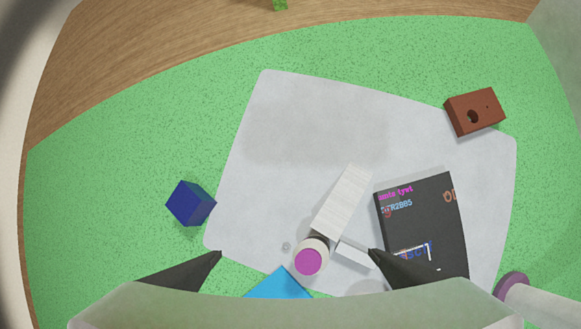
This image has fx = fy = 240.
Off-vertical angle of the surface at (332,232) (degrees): 62
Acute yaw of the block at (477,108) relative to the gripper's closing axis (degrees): 15
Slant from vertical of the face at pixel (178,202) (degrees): 90
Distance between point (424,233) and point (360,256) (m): 0.095
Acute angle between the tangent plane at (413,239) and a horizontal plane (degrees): 0
